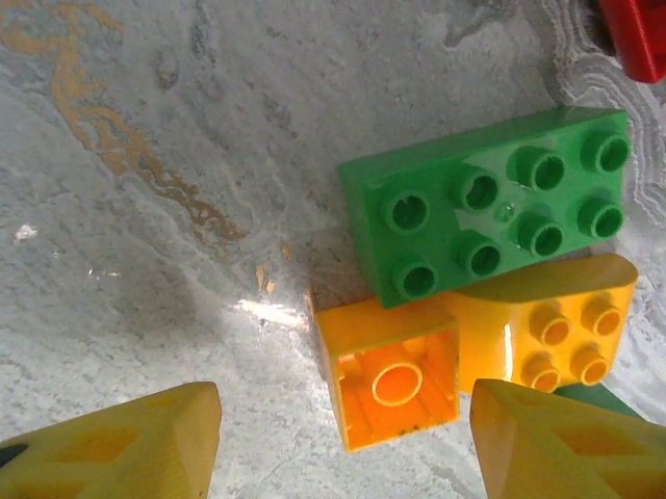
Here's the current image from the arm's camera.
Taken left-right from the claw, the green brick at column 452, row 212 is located 2 centimetres to the right.
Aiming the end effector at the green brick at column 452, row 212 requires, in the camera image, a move up.
